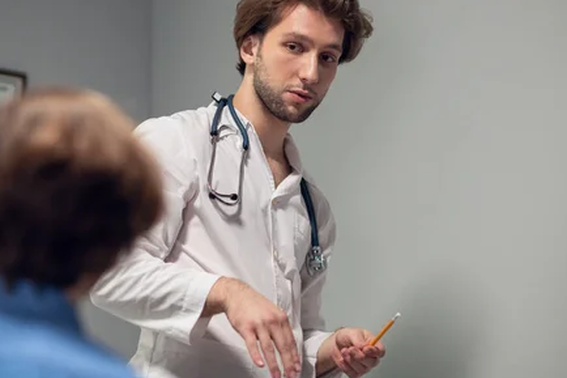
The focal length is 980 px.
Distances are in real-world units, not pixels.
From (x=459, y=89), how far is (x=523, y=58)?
18 cm

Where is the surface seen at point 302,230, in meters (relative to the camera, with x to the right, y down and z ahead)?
(0.04, 0.09, 2.05)

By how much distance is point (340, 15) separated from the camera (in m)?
2.14

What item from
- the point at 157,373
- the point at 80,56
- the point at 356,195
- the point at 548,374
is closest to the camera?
the point at 157,373

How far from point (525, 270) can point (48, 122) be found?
5.60ft

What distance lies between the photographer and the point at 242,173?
6.50 feet

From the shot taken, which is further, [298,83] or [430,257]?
[430,257]

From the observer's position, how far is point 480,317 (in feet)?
7.62

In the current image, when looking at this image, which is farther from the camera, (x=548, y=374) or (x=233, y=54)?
(x=233, y=54)

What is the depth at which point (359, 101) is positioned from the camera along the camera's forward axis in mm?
2645

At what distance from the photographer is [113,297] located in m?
1.70

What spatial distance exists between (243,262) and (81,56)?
146 cm

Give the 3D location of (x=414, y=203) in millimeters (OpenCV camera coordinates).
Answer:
(331, 36, 2471)

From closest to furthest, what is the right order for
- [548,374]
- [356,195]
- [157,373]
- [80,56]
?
[157,373] < [548,374] < [356,195] < [80,56]

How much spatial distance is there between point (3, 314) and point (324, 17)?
4.84 ft

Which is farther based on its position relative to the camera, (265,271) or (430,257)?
(430,257)

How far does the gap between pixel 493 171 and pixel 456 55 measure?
12.4 inches

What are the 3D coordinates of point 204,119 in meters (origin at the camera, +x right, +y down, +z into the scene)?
(-0.16, -0.14, 2.01)

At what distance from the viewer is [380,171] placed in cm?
256

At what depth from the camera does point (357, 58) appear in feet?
8.77

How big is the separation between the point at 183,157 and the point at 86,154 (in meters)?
1.15

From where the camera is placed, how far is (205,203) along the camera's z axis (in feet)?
6.23

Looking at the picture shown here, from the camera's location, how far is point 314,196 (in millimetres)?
2184
